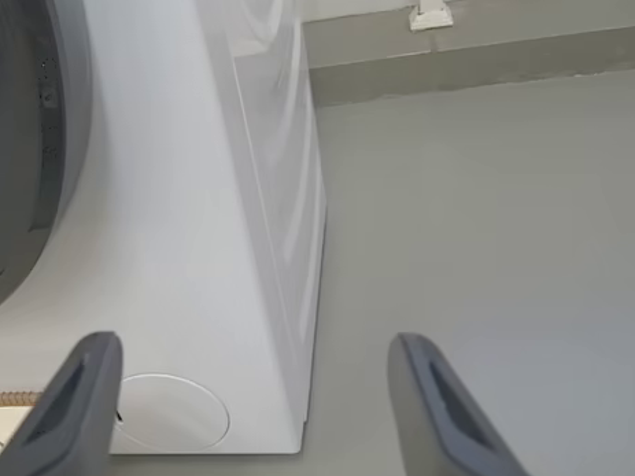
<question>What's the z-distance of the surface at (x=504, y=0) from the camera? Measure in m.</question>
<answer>About 1.132 m.</answer>
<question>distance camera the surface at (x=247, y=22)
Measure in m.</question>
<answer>About 0.438 m.</answer>
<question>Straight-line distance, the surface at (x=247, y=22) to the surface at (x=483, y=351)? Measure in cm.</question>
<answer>About 37.3 cm.</answer>
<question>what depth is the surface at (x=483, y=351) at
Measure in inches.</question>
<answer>About 25.2 in.</answer>
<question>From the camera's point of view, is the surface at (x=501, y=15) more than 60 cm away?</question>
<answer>Yes.</answer>
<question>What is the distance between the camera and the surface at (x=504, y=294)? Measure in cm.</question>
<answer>About 70.1 cm.</answer>
